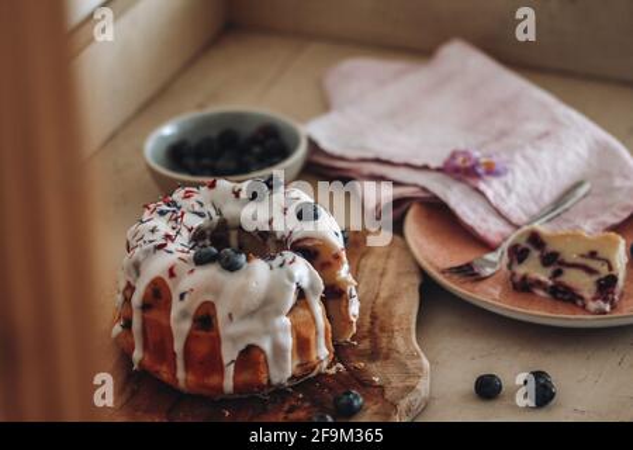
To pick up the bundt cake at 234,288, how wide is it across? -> The real-world width of the bundt cake at 234,288 is close to 0.16 metres.
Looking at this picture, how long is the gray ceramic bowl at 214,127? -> Lengthwise, the gray ceramic bowl at 214,127 comes in at around 0.13 metres.
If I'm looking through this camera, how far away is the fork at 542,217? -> The scene depth at the fork at 542,217 is 1.38 metres.
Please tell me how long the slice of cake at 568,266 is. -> Measured end to end, the slice of cake at 568,266 is approximately 0.09 metres.
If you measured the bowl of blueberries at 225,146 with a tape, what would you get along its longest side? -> Based on the photo, the length of the bowl of blueberries at 225,146 is estimated at 0.13 metres.
